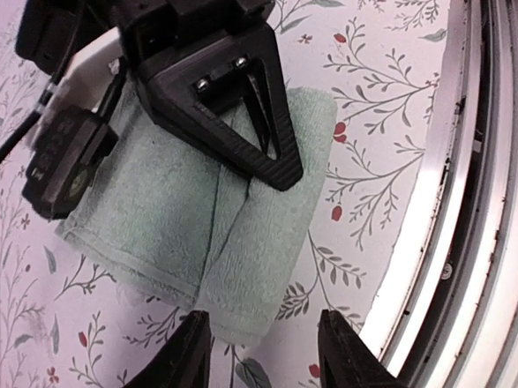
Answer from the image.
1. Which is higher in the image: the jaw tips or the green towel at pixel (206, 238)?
the green towel at pixel (206, 238)
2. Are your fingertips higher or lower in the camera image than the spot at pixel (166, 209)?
lower
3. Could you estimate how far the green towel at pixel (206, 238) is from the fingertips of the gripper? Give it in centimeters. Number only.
7.9
